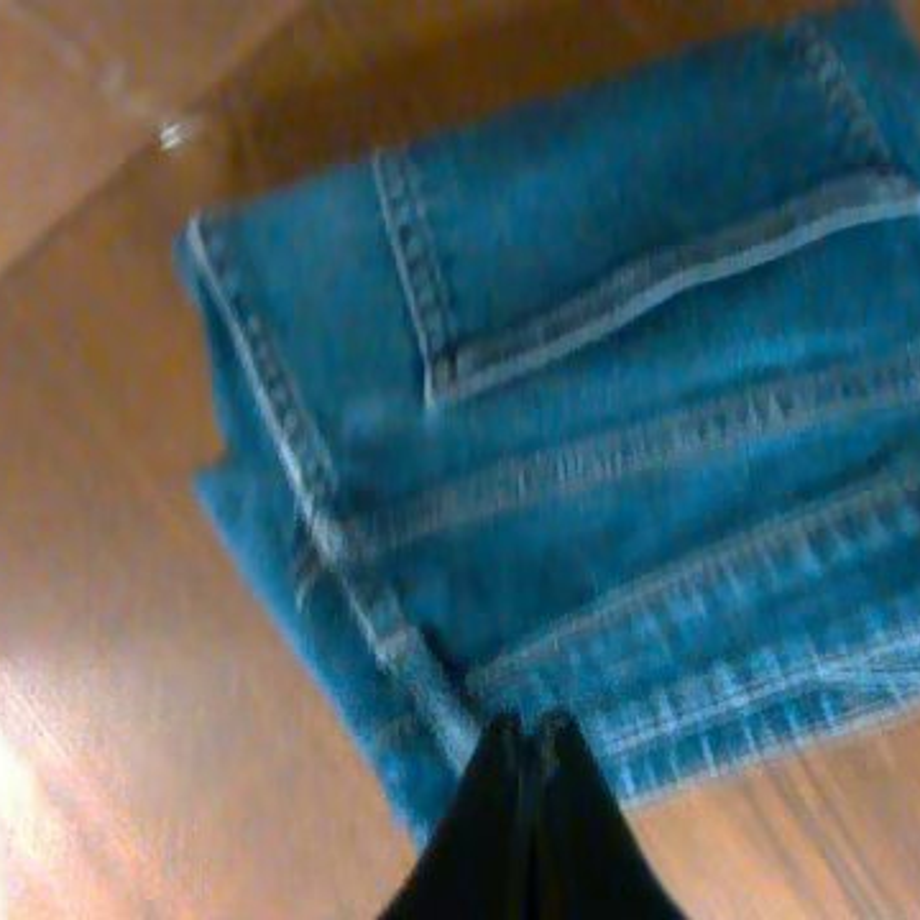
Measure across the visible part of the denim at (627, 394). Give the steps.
Real size ≈ 19.9 cm
Endpoints: (533, 106), (746, 759)
Size in the image = √((746 - 533)² + (759 - 106)²) = 687 px
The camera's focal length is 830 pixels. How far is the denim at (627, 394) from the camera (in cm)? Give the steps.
Depth = focal length · real size / size in the image = 830 · 19.9 / 687 = 24.0 cm
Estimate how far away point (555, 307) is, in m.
0.234
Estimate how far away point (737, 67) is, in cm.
23.7
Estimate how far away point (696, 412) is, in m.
0.224
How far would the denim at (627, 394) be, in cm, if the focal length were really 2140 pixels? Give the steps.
Depth = focal length · real size / size in the image = 2140 · 19.9 / 687 = 62.0 cm
